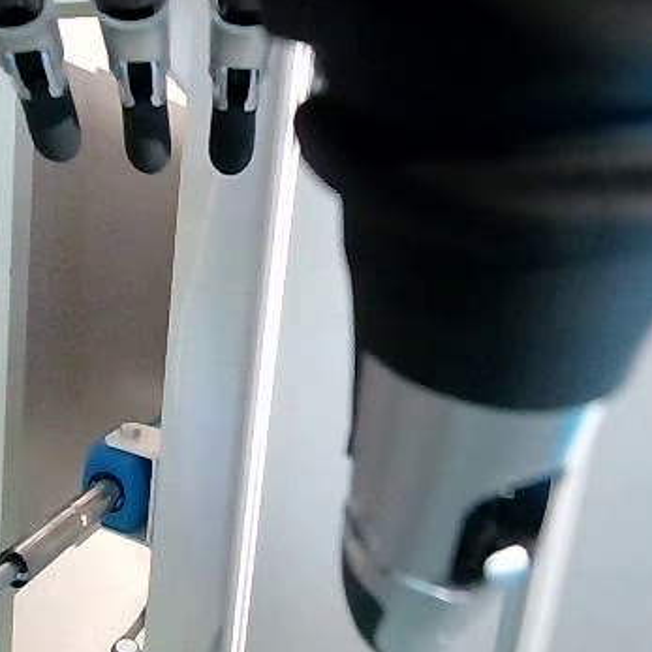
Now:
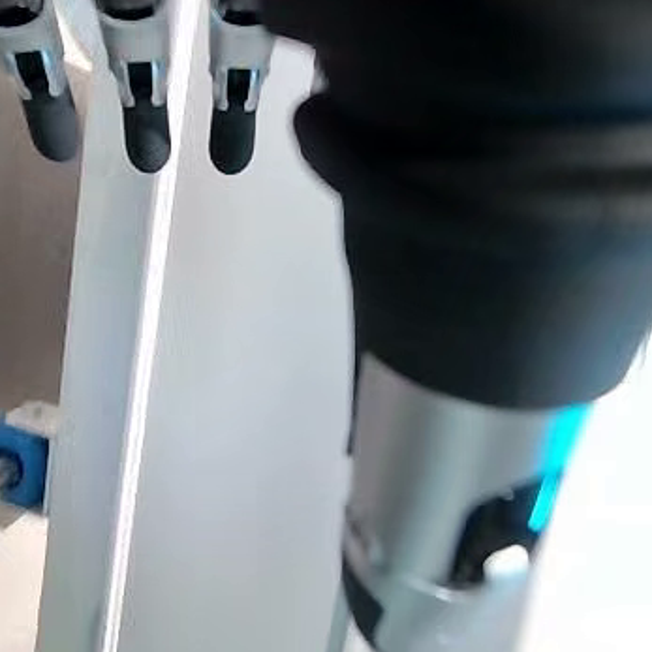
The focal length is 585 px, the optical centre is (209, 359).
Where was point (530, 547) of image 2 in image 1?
on the gripper
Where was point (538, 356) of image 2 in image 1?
on the gripper
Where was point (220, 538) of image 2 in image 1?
hidden
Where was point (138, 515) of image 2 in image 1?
[256, 541]
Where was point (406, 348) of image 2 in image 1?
on the gripper
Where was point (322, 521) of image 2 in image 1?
hidden
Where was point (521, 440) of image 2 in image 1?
on the gripper
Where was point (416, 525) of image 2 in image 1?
on the gripper
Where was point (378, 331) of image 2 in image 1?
on the gripper
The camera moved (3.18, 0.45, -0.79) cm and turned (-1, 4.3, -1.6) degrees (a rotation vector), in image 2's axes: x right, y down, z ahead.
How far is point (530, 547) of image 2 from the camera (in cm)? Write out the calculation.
Match in image 1: it moves with the camera, so can't triangulate
Estimated depth ≈ 7.8 cm
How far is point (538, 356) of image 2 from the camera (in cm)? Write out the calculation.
Match in image 1: it moves with the camera, so can't triangulate
Estimated depth ≈ 6.1 cm
